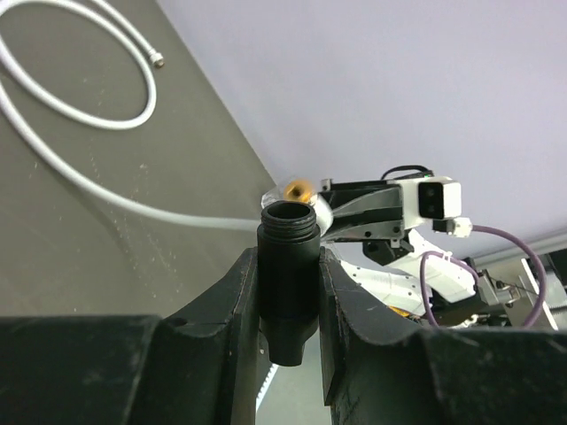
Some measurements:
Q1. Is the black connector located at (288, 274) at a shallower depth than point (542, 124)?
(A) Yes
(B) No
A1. (A) Yes

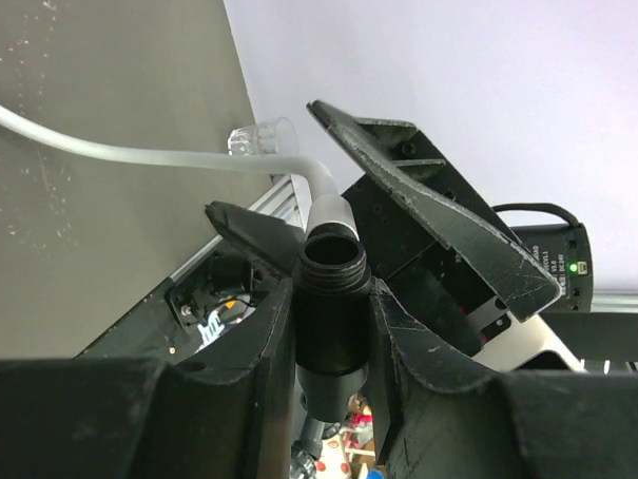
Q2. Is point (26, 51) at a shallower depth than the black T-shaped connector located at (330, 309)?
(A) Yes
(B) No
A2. (B) No

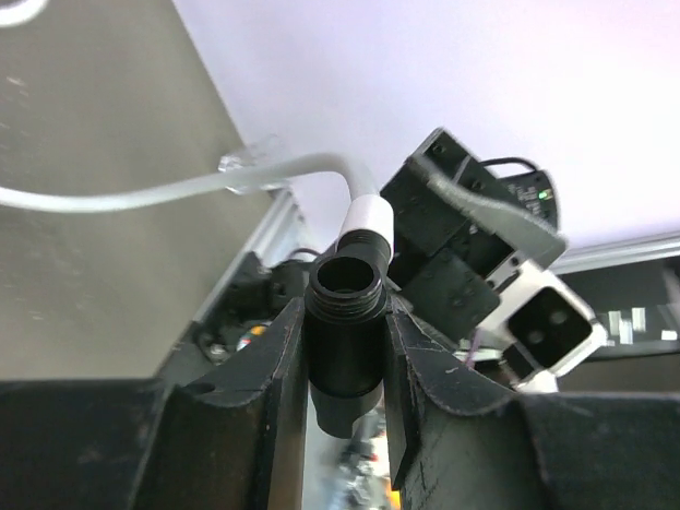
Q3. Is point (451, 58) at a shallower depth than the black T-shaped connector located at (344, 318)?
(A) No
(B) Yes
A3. (A) No

